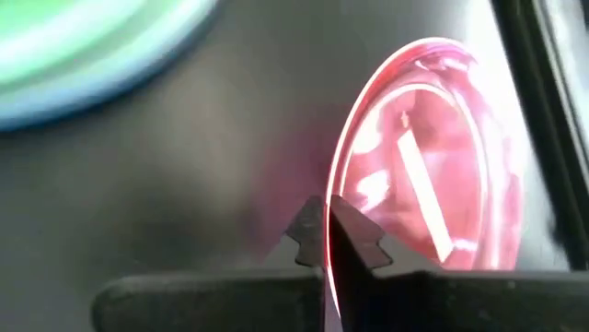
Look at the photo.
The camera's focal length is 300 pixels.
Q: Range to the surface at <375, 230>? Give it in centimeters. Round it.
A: 8 centimeters, roughly.
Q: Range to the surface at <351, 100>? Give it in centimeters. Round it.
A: 19 centimeters, roughly.
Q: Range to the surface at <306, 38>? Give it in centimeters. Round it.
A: 18 centimeters, roughly.
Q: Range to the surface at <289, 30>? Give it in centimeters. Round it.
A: 18 centimeters, roughly.
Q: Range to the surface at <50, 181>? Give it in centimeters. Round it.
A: 13 centimeters, roughly.
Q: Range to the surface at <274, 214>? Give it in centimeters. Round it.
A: 16 centimeters, roughly.
